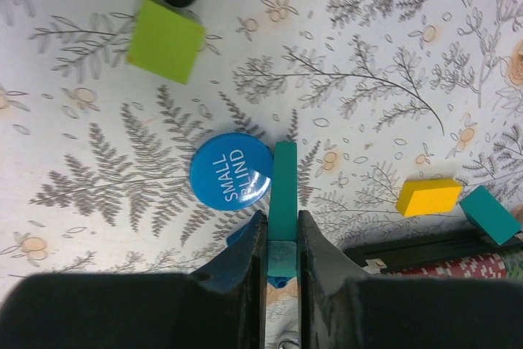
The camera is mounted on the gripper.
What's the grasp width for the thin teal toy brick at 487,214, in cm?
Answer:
approx. 2.7 centimetres
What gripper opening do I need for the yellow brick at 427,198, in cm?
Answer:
approx. 2.7 centimetres
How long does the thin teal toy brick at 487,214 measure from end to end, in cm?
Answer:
approx. 5.0 centimetres
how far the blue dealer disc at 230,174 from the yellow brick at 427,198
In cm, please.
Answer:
approx. 15.6 centimetres
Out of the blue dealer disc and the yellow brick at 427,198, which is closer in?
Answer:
the blue dealer disc
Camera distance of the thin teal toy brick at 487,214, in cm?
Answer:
approx. 27.7 centimetres
